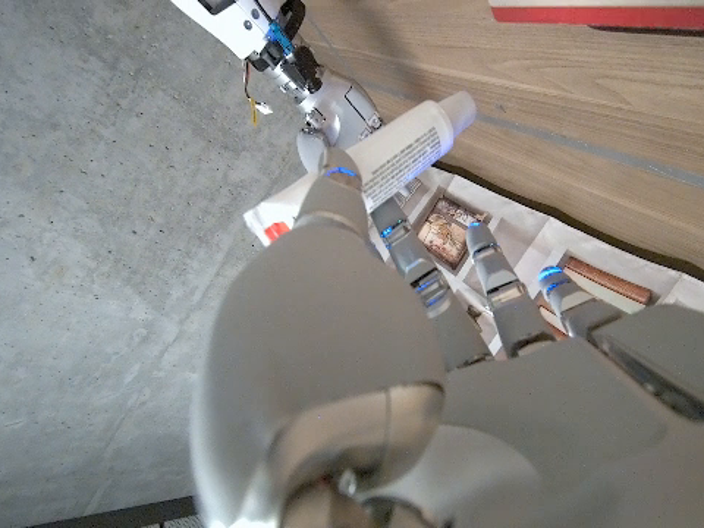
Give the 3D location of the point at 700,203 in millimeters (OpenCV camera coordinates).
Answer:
(366, -59, 299)

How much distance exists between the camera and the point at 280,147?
3.198ft

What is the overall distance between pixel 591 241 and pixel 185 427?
1413 millimetres

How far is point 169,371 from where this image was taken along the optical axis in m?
1.135

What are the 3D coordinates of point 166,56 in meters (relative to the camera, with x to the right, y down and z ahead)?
(-0.386, -0.403, 0.770)

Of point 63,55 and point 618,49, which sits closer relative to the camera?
point 618,49

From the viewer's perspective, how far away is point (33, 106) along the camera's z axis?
0.711m

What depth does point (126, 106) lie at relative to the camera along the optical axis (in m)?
0.776

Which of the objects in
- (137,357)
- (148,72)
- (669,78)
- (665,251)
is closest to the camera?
(669,78)

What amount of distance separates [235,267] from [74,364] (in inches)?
18.19

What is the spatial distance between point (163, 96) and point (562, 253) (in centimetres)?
88.1

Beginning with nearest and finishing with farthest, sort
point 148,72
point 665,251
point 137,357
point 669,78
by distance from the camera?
point 669,78
point 665,251
point 148,72
point 137,357

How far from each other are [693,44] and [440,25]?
25.1 centimetres

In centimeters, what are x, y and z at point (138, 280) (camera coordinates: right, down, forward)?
(-56.1, 4.5, 95.2)

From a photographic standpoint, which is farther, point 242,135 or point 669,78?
point 242,135

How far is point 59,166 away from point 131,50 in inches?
10.46

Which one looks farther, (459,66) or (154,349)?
(154,349)

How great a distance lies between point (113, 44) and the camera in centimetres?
72.5

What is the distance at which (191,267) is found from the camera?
1010 mm

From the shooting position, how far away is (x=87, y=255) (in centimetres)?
86.6

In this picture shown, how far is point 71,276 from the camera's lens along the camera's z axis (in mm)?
872

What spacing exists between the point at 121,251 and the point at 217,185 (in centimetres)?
27.5

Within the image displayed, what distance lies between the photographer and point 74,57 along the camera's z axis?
708 millimetres
